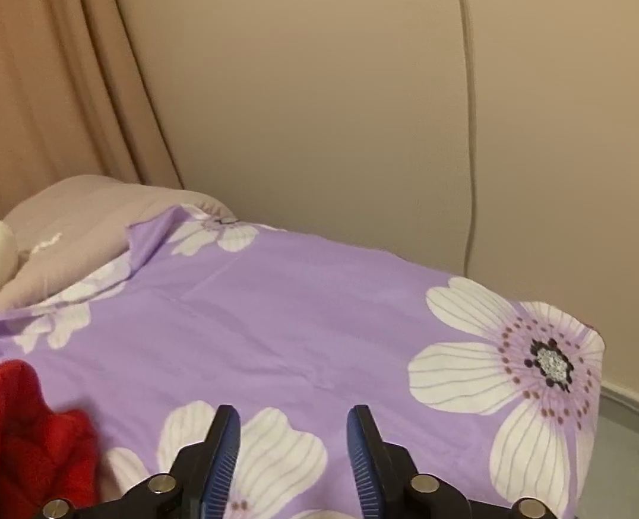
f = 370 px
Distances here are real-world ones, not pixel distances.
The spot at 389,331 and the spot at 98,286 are 0.43 m apart.
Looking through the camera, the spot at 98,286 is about 0.47 m away.
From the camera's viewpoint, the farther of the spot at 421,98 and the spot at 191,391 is the spot at 421,98.
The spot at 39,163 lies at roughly 0.96 m from the camera.
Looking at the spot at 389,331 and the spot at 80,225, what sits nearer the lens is the spot at 389,331.
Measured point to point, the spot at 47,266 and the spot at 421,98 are 0.70 m apart.
